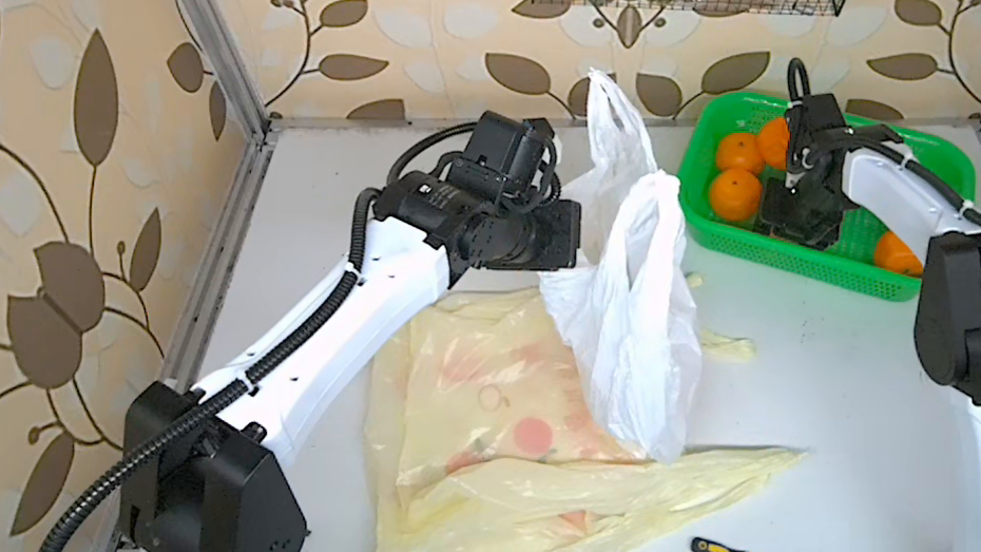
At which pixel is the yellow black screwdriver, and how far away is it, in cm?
(707, 546), 82.2 cm
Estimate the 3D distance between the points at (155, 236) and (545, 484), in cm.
61.1
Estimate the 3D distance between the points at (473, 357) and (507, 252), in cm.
31.6
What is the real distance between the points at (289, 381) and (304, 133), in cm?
83.9
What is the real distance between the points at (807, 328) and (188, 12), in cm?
94.1
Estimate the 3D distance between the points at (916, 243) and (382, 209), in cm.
45.8
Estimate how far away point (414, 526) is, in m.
0.81
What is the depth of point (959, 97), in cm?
122.1
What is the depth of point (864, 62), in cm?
117.3
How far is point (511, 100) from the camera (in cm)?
123.1
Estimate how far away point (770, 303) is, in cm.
102.4
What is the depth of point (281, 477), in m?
0.46
